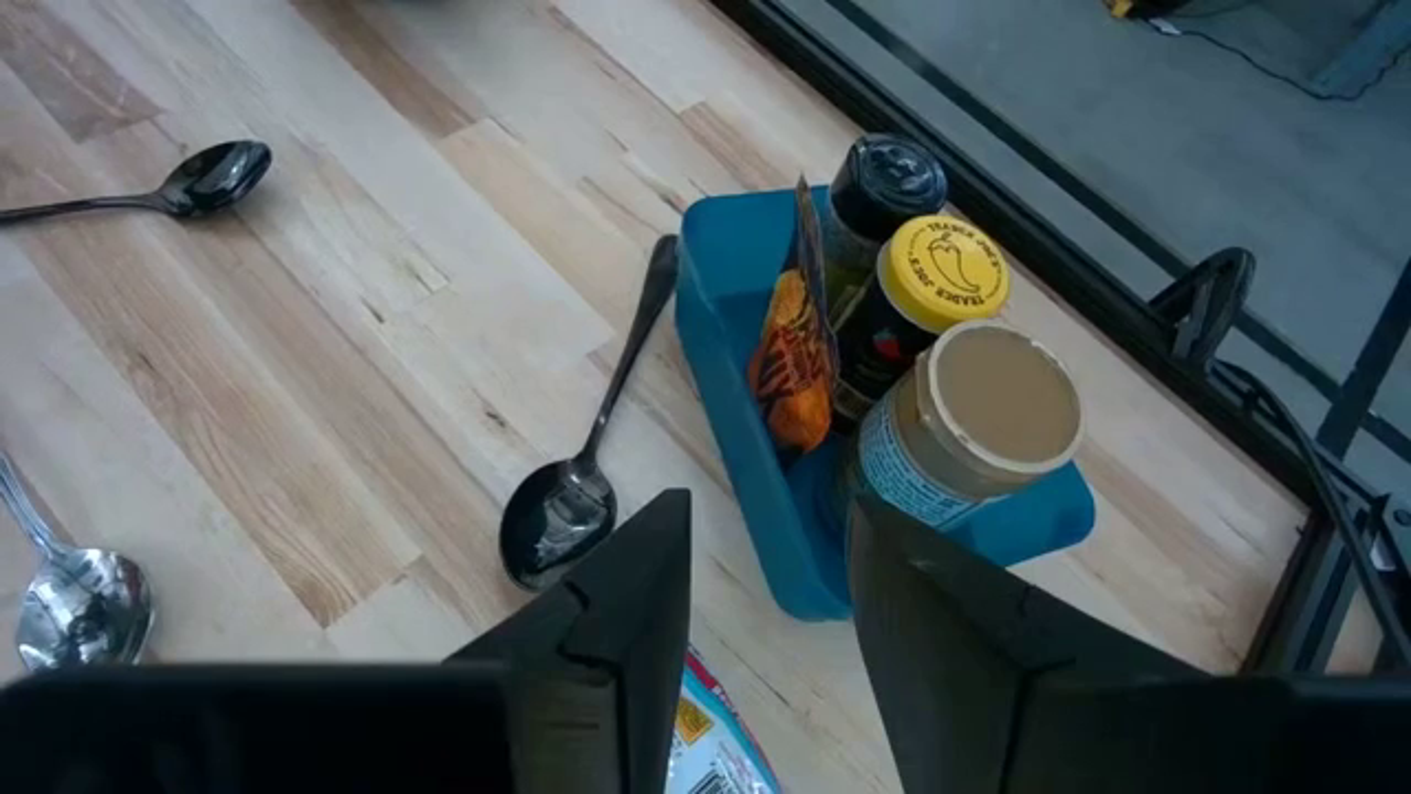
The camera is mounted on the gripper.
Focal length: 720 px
which is deeper the black lid @ [889, 184] or the black metal frame rail @ [1301, 627]
(A) the black metal frame rail
(B) the black lid
Answer:
(A) the black metal frame rail
Does the black lid @ [889, 184] measure wider than 20 millimetres across?
(A) Yes
(B) No
Answer:
(A) Yes
